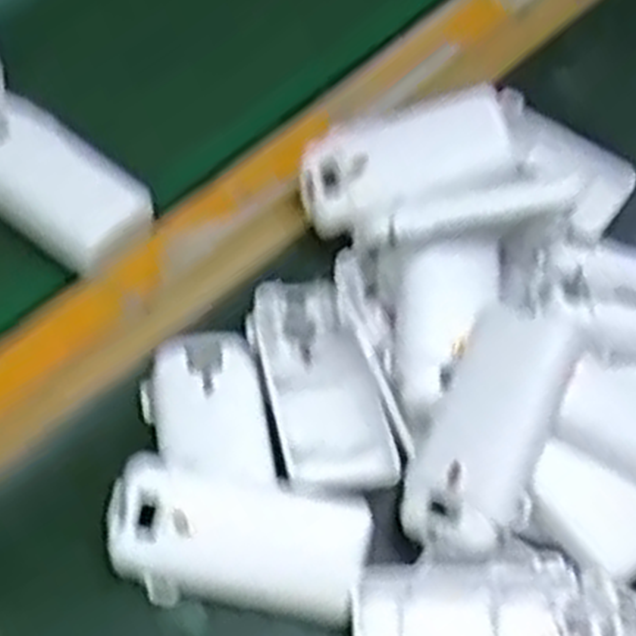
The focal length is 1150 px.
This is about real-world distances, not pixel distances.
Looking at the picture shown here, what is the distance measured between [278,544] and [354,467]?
0.155 feet

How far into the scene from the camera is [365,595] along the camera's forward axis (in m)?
0.409

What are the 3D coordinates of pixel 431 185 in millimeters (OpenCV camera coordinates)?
(50, -58, 511)

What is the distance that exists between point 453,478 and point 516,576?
1.67 inches

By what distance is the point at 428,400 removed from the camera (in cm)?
45.7

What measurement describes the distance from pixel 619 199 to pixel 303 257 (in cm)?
14.9

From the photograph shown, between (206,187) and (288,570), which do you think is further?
(206,187)

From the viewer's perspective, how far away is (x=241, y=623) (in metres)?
0.419

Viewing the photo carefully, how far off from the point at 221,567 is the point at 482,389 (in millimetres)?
120

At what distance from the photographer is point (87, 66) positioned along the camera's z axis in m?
0.645

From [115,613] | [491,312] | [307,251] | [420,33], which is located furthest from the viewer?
[420,33]

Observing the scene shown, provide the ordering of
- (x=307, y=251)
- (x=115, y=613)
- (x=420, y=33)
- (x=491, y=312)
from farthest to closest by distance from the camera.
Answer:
(x=420, y=33)
(x=307, y=251)
(x=491, y=312)
(x=115, y=613)

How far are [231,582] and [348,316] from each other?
0.129m

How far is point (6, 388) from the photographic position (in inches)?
18.46

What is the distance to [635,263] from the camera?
1.629ft

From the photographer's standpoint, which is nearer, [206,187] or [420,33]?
[206,187]

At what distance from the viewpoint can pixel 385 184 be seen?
0.519 metres

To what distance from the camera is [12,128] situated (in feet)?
1.760

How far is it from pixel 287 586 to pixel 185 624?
4.1cm

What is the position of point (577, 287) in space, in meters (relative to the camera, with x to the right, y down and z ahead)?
(0.108, -0.013, 0.477)

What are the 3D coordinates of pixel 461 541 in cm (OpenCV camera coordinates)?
(5.3, 8.2, 41.8)

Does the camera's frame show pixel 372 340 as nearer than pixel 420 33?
Yes

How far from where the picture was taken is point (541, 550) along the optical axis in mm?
427
